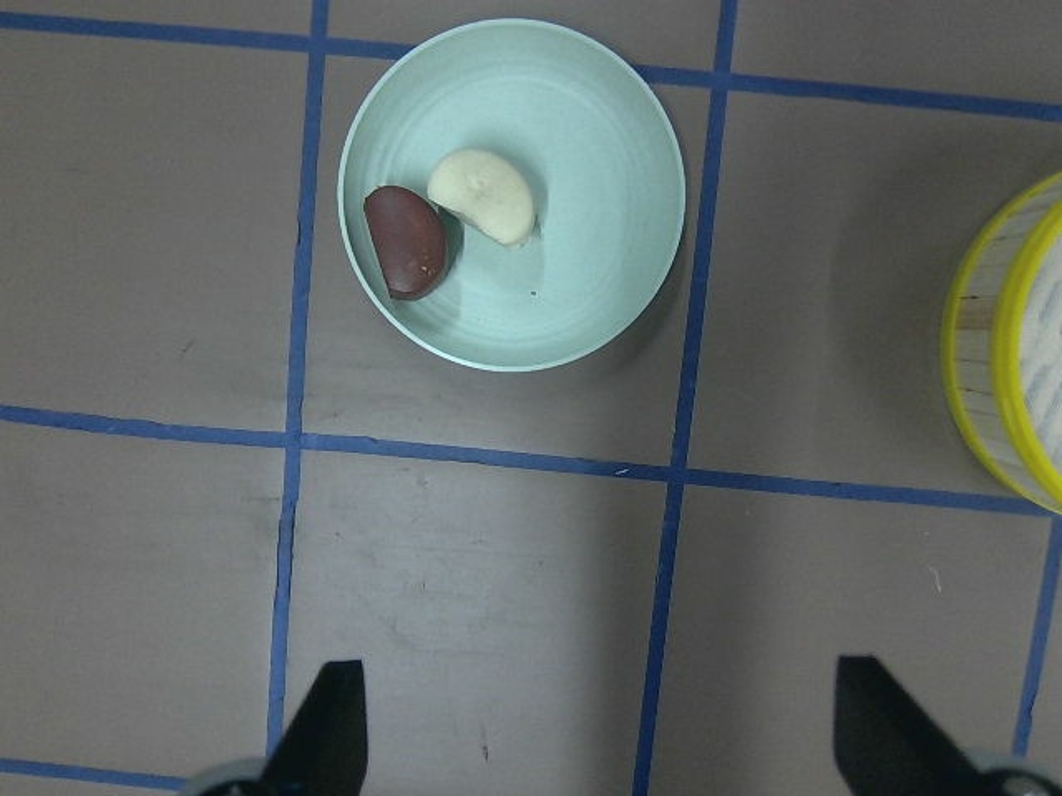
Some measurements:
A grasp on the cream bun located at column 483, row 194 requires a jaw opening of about 42 mm.
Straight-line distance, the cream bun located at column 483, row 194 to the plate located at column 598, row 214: 77 mm.
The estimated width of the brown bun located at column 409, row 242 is 41 mm.
